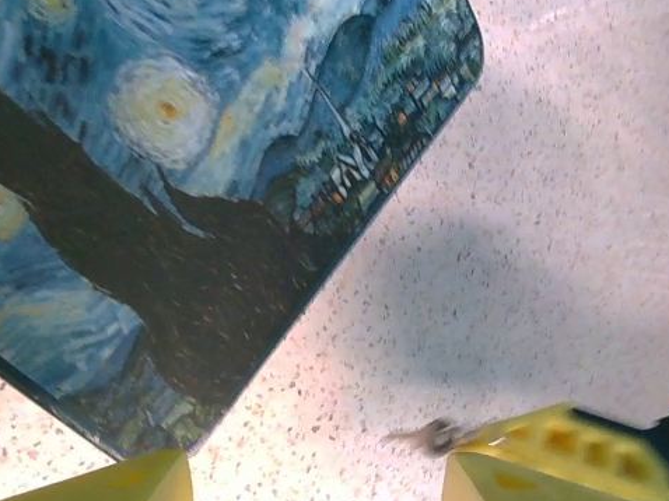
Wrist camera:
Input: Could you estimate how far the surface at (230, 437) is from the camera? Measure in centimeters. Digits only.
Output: 21.6
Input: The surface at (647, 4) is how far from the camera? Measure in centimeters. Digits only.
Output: 47.2
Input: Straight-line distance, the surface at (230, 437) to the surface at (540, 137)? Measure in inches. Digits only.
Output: 10.9
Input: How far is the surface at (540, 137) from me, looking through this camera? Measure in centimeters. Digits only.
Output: 36.7
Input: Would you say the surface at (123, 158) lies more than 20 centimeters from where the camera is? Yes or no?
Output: no
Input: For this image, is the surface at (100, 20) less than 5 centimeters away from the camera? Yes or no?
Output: no
